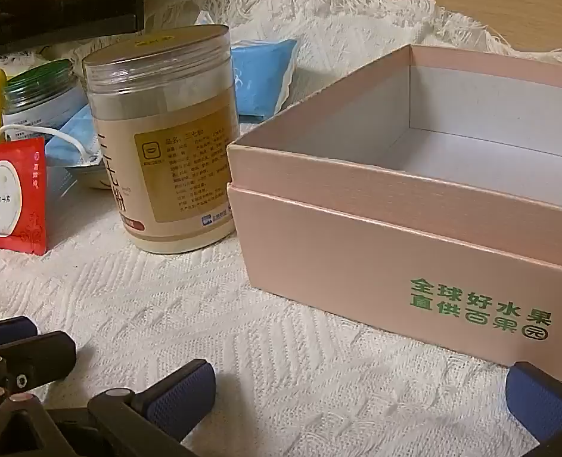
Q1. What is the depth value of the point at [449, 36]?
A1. Roughly 13.1 in from the viewpoint.

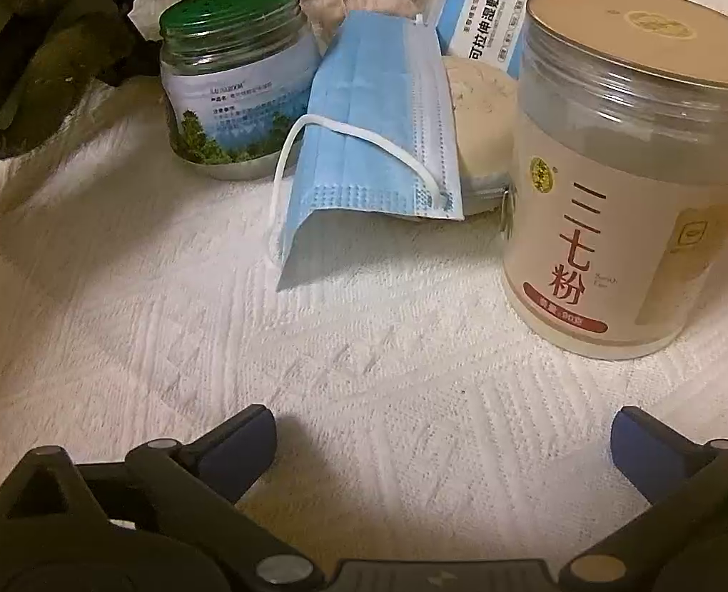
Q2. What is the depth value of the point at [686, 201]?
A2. Roughly 4.4 in from the viewpoint.

